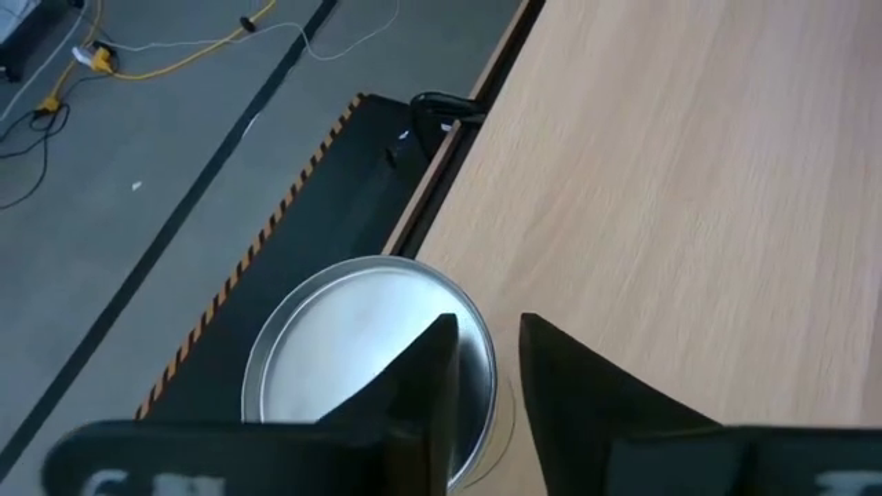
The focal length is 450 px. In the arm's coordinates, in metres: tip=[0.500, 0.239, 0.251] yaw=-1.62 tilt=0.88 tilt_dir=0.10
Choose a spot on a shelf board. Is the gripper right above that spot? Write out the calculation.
Shelf board: at (689, 207)
Going straight down, the gripper lands at: (485, 330)
Gap right in the image ≈ 0.091 m
Gap up in the image ≈ 0.083 m
Image right, in the arm's axes = (cos(yaw), sin(yaw)) = (cos(-1.62), sin(-1.62)) = (-0.049, -0.999)
Image up, in the arm's axes = (-sin(yaw), cos(yaw)) = (0.999, -0.049)
Move = gap right × image right + gap up × image up = 0.091 × (-0.049, -0.999) + 0.083 × (0.999, -0.049) = (0.078, -0.095) m
Target = tip + move = (0.500, 0.239) + (0.078, -0.095) = (0.578, 0.144) m
Length of the move = √(0.078² + (-0.095)²) = 0.123 m
Lined up (within 0.02 m)? 0.123 ≥ 0.02, so no
